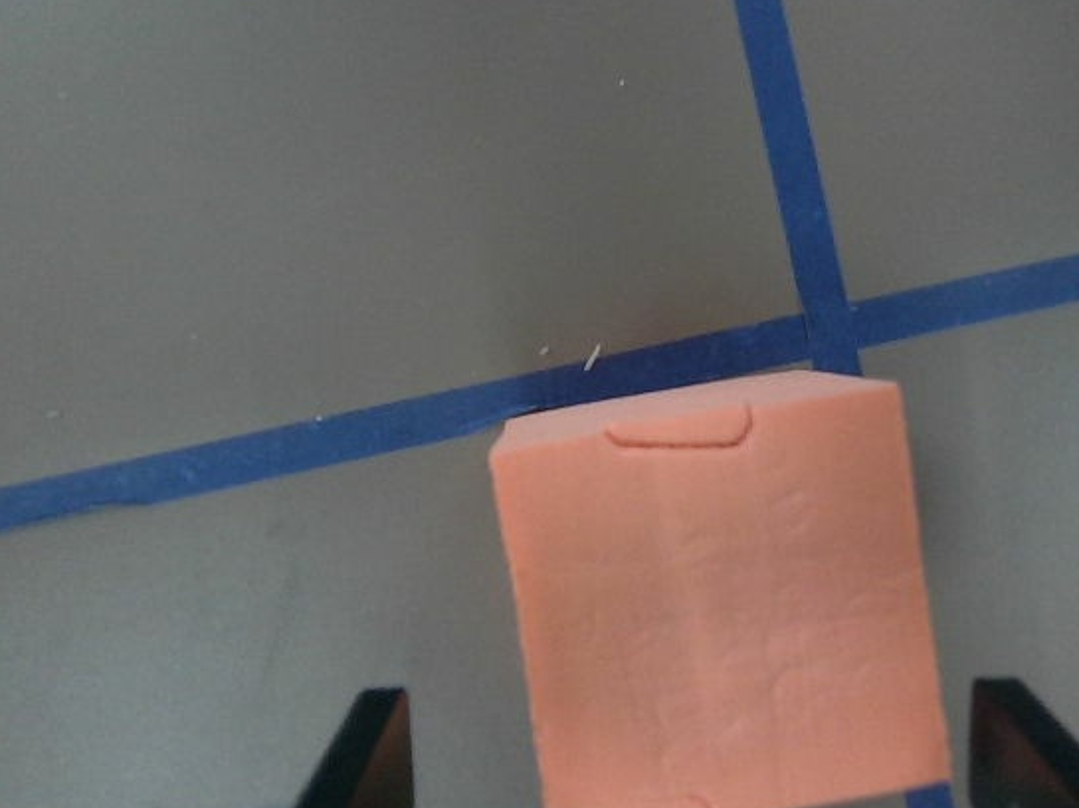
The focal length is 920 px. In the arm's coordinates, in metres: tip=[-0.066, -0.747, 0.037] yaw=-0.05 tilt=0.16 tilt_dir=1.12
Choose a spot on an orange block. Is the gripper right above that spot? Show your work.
Orange block: pixel (711, 608)
Where the gripper would land: (684, 704)
Error right in the picture ~ 0.001 m
Error up in the picture ~ 0.023 m
Picture right, in the arm's axes = (cos(yaw), sin(yaw)) = (cos(-0.05), sin(-0.05)) = (0.999, -0.050)
Picture up, in the arm's axes = (-sin(yaw), cos(yaw)) = (0.050, 0.999)
Move = error right * picture right + error up * picture up = 0.001 * (0.999, -0.050) + 0.023 * (0.050, 0.999) = (0.002, 0.023) m
Target = tip + move = (-0.066, -0.747) + (0.002, 0.023) = (-0.064, -0.724) m
Distance to move = sqrt(0.002**2 + 0.023**2) = 0.023 m
Lined up (within 0.02 m)? 0.023 >= 0.02, so no
